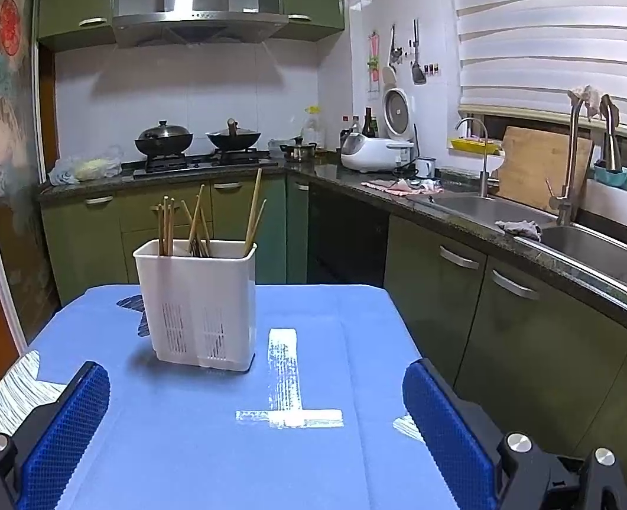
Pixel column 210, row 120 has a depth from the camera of 211.5 centimeters.
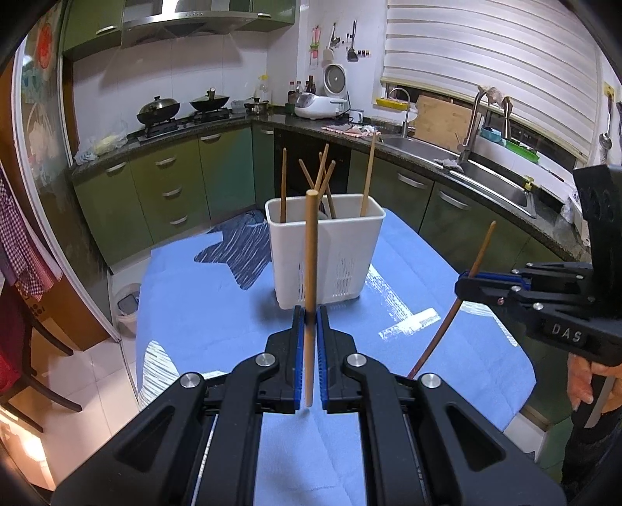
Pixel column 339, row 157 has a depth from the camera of 104.0 centimeters.
